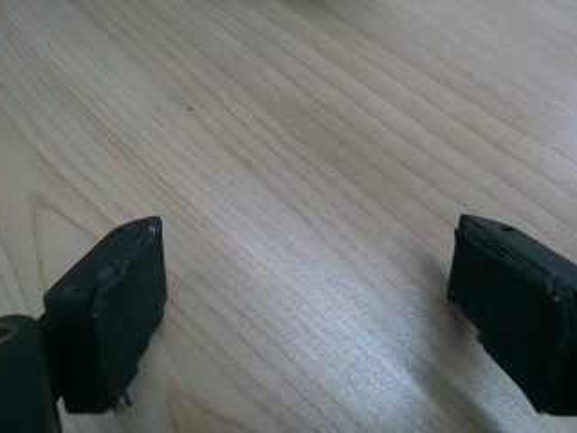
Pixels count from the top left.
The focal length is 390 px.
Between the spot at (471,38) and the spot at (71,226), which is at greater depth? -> The spot at (471,38).
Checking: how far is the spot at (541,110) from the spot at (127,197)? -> 14.1 centimeters.
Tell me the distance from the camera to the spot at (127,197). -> 11.7 centimeters.
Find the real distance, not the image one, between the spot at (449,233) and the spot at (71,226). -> 11.0 centimeters.
